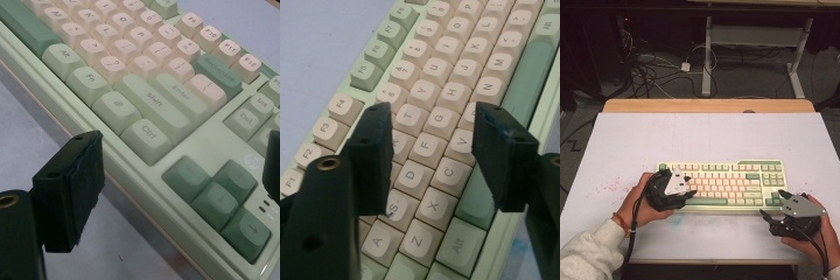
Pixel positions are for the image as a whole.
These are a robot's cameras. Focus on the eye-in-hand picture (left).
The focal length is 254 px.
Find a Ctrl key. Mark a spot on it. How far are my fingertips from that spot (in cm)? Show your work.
Where the fingertips would meet: at (183, 159), depth ≈ 11.2 cm
Ctrl key: at (147, 140), depth ≈ 12.8 cm
Forward = object depth - fingertip depth = 12.8 - 11.2 = 1.6 cm
Right of the fingertips ≈ -1.7 cm
Down from the fingertips ≈ -0.8 cm
Total distance = √(forward² + right² + down²) = √(1.6² + (-1.7)² + (-0.8)²) = 2.5 cm
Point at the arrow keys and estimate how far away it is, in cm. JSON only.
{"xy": [220, 199], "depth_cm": 11.9}
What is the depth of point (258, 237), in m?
0.113
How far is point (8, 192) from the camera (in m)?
0.069
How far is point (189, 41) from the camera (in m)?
0.182
